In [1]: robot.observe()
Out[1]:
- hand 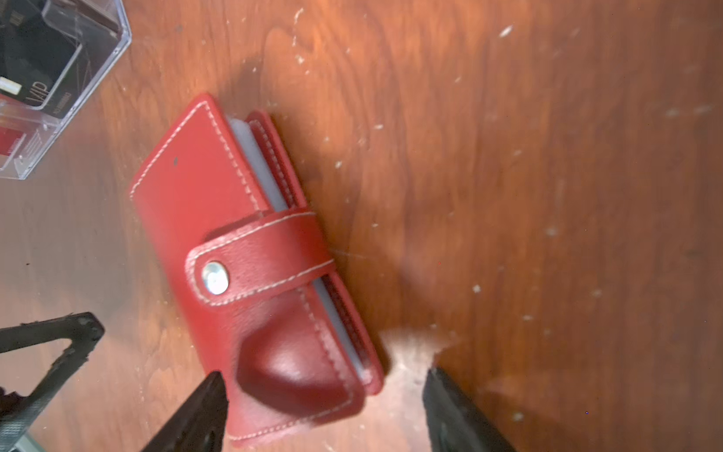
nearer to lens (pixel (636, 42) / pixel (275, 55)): pixel (636, 42)
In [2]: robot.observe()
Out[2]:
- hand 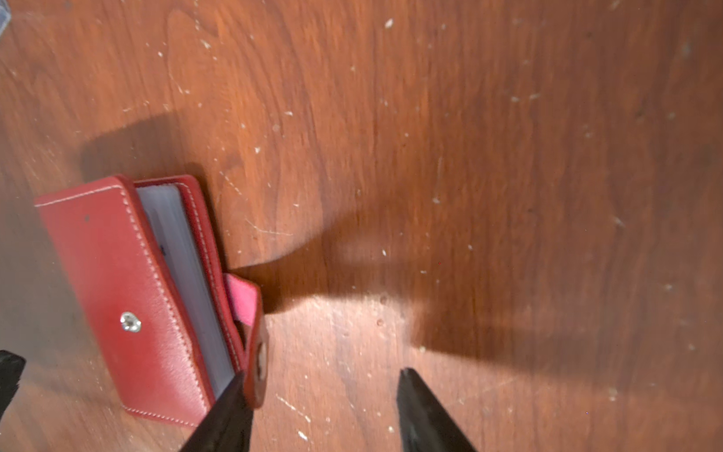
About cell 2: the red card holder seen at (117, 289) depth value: 108 mm
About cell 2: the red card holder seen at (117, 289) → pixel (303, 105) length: 100 mm
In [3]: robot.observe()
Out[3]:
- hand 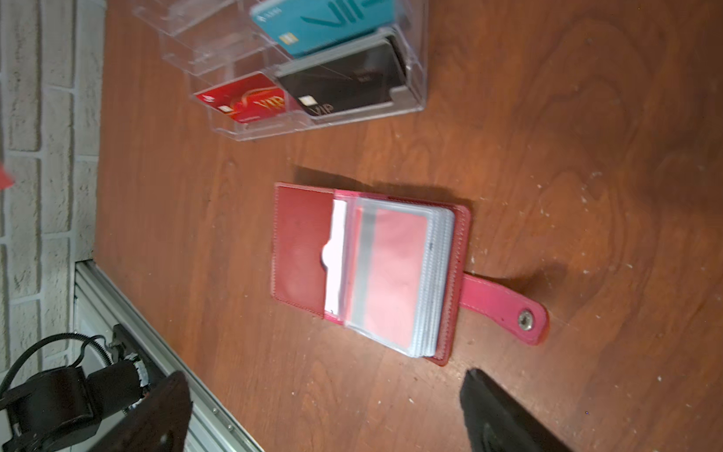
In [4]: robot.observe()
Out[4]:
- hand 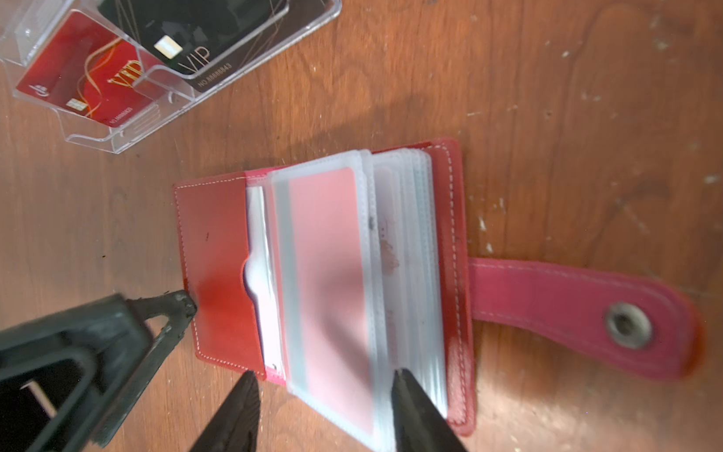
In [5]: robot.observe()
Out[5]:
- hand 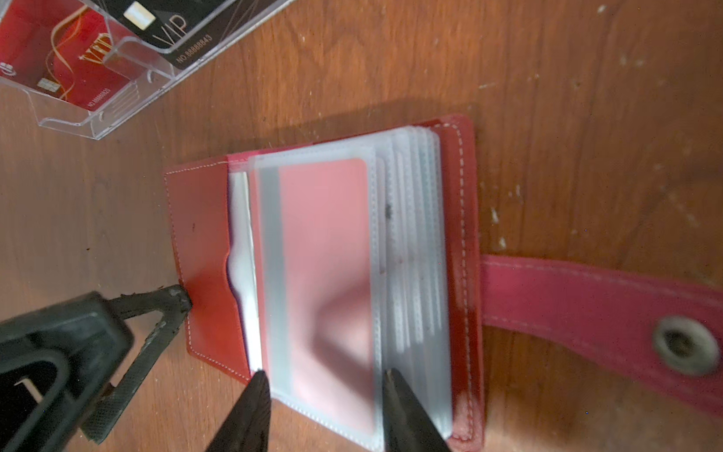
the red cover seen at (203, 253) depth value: 143 mm
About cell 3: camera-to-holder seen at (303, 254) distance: 249 mm
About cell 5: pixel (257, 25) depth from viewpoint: 125 mm
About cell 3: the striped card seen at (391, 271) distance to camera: 211 mm
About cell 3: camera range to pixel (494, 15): 188 mm
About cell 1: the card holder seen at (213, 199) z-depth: 93 mm
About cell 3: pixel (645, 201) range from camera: 167 mm
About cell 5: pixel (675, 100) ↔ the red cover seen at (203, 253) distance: 173 mm
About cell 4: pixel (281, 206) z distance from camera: 120 mm
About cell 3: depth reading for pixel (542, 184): 185 mm
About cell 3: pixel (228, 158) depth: 311 mm
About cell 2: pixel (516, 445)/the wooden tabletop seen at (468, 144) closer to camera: the wooden tabletop seen at (468, 144)
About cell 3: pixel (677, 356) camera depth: 168 mm
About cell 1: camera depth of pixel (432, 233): 94 mm
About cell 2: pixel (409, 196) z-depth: 95 mm
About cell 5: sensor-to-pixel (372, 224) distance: 86 mm
